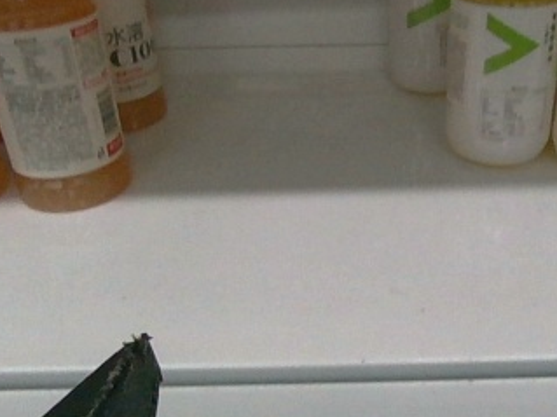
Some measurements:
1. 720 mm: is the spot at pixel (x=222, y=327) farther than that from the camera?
No
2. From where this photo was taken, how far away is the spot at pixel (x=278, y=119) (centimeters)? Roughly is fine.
52 cm
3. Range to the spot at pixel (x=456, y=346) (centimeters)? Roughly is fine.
30 cm
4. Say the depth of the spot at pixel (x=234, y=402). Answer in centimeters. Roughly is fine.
30 cm
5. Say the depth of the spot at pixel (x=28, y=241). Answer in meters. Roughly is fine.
0.40 m
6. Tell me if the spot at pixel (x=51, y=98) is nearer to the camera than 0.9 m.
Yes
